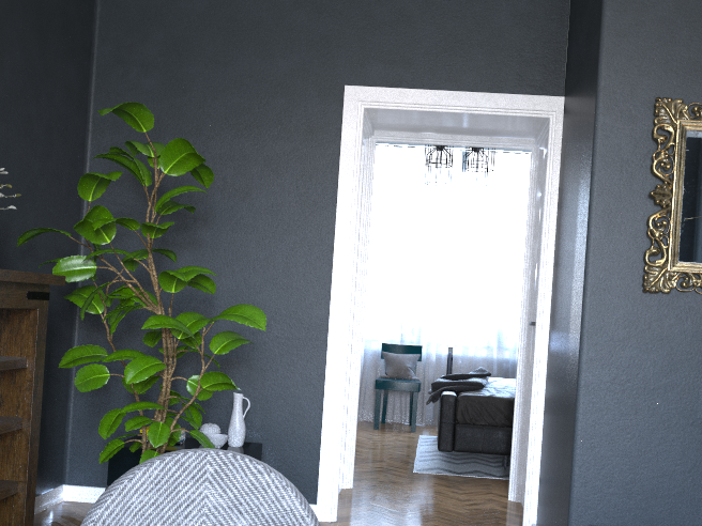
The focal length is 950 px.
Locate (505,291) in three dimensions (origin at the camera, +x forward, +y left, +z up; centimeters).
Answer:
(938, -154, -28)

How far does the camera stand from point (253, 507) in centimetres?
186

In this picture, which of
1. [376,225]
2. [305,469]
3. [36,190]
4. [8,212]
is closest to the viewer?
[8,212]

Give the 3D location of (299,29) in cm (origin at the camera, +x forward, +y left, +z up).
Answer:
(508, 27, 123)

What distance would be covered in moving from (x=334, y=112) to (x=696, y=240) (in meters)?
2.09

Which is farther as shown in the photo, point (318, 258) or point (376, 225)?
point (376, 225)

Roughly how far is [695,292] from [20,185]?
2.98m

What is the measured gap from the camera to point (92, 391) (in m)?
5.07

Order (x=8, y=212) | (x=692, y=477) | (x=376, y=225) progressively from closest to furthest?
(x=692, y=477)
(x=8, y=212)
(x=376, y=225)

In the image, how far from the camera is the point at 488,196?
943 centimetres

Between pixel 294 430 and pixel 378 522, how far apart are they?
656 mm

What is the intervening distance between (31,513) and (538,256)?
3.31 meters

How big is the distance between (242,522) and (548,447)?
2.92 meters

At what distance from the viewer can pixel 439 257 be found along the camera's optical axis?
31.2 ft

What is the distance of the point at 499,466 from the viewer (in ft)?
23.1

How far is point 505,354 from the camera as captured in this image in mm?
9354

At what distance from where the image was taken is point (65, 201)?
4.91m

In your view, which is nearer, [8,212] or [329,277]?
[8,212]

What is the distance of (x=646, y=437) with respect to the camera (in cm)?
369

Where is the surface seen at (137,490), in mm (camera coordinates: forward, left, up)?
(1815, 409, -436)

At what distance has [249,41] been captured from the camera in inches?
201

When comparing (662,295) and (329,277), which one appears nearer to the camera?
(662,295)

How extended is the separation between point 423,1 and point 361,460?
344cm
